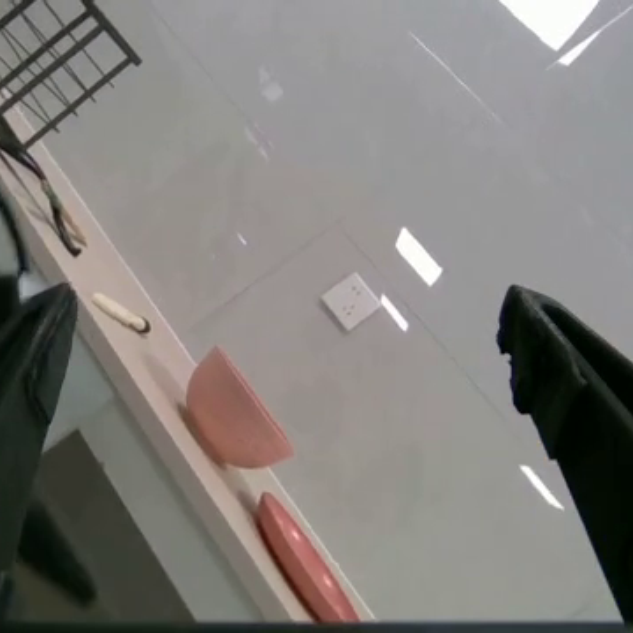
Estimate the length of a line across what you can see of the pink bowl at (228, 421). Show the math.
Physical size: about 12.2 cm
Opposite edges: (194, 374), (262, 467)
Size in the image = sqrt((262 - 194)^2 + (467 - 374)^2) = 115 px
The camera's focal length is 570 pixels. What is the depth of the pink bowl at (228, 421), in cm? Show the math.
Distance = focal length * physical size / size in the image = 570 * 12.2 / 115 = 60.5 cm
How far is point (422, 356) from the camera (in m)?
1.055
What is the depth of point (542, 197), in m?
1.090
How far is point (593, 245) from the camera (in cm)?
105.2
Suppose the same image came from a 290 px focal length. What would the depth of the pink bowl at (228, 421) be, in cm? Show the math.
Distance = focal length * physical size / size in the image = 290 * 12.2 / 115 = 30.8 cm
